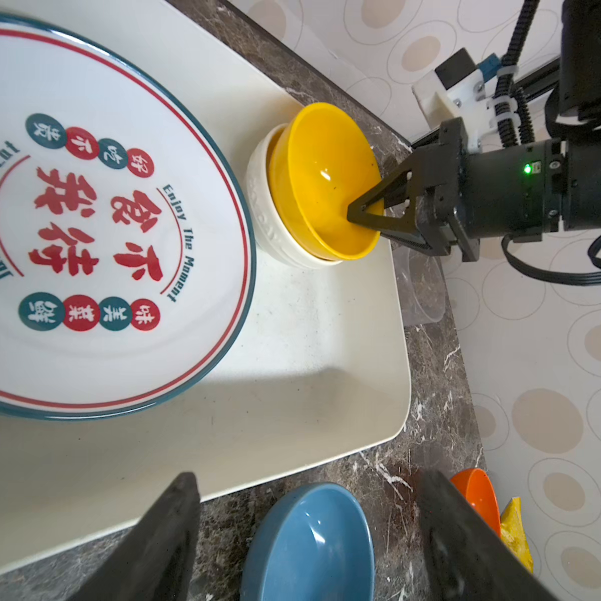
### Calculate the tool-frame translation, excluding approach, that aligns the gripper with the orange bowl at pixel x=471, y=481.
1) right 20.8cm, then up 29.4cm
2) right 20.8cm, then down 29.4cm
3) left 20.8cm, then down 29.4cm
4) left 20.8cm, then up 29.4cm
2)

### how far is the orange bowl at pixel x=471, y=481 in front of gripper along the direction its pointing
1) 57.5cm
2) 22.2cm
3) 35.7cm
2)

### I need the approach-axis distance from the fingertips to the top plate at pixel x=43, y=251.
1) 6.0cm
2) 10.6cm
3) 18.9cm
2)

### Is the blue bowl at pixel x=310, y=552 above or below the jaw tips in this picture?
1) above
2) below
2)

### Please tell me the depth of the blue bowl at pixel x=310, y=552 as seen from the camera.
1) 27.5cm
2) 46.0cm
1)

